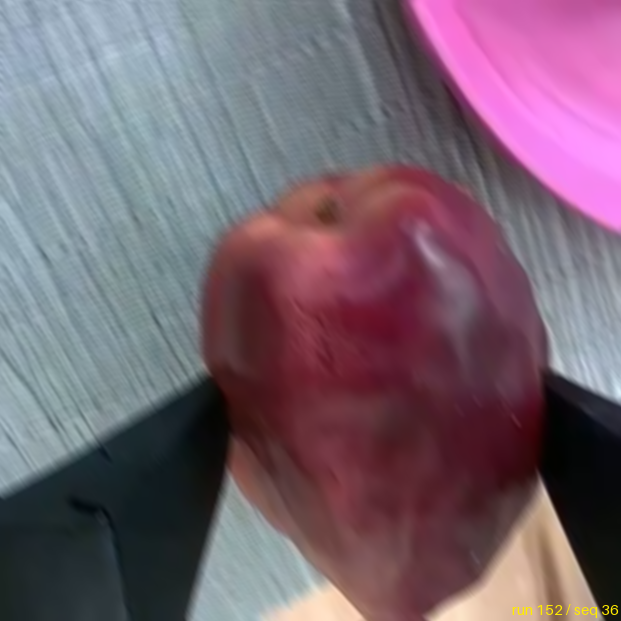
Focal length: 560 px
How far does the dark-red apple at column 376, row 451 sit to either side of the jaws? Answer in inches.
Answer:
left by 0.2in
